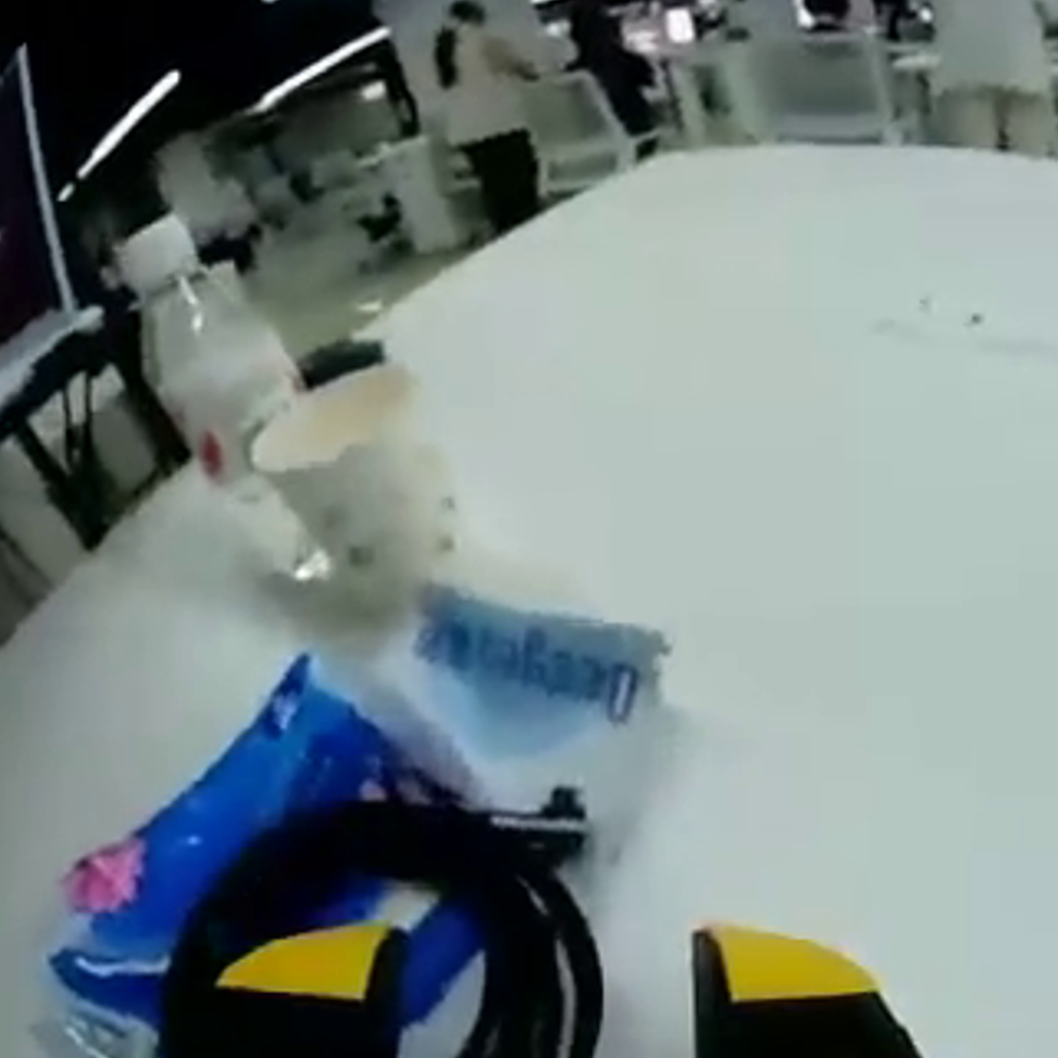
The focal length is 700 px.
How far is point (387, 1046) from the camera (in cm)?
7.3
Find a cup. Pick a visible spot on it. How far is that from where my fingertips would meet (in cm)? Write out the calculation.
Where the fingertips would meet: pixel (585, 886), depth ≈ 12.8 cm
Cup: pixel (370, 489), depth ≈ 23.1 cm
Forward = object depth - fingertip depth = 23.1 - 12.8 = 10.3 cm
Right of the fingertips ≈ -6.5 cm
Down from the fingertips ≈ -9.4 cm
Total distance = √(forward² + right² + down²) = √(10.3² + (-6.5)² + (-9.4)²) = 15.4 cm
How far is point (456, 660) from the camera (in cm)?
22.9
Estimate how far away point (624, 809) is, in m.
0.188
